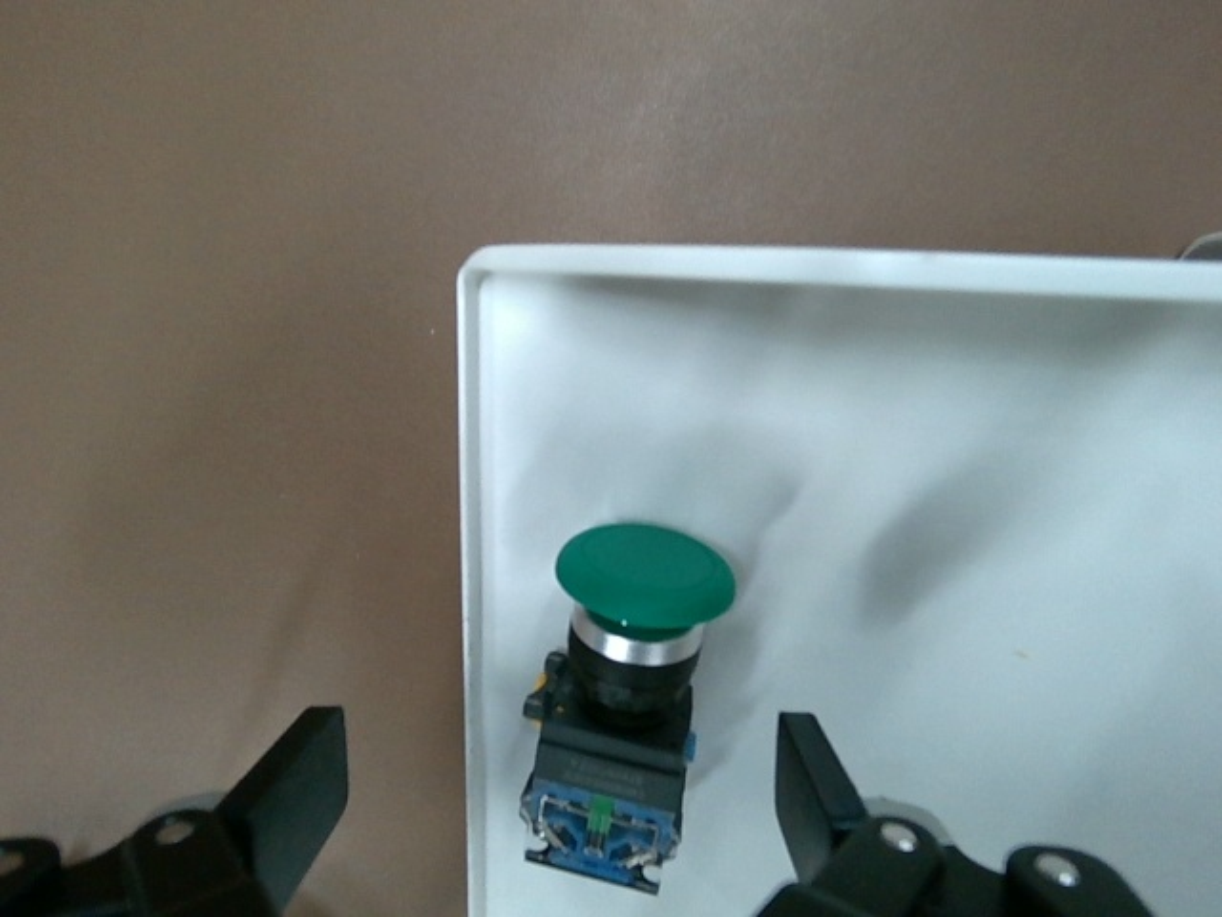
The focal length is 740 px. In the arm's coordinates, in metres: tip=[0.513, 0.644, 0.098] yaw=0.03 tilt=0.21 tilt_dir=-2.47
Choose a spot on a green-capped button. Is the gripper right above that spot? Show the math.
Green-capped button: at (642, 577)
Going straight down, the gripper lands at: (586, 678)
Gap right in the image ≈ 0.012 m
Gap up in the image ≈ 0.022 m
Image right, in the arm's axes = (cos(yaw), sin(yaw)) = (cos(0.03), sin(0.03)) = (1.000, 0.030)
Image up, in the arm's axes = (-sin(yaw), cos(yaw)) = (-0.030, 1.000)
Move = gap right × image right + gap up × image up = 0.012 × (1.000, 0.030) + 0.022 × (-0.030, 1.000) = (0.011, 0.022) m
Target = tip + move = (0.513, 0.644) + (0.011, 0.022) = (0.524, 0.666) m
Distance to move = √(0.011² + 0.022²) = 0.025 m
Lined up (within 0.02 m)? 0.025 ≥ 0.02, so no
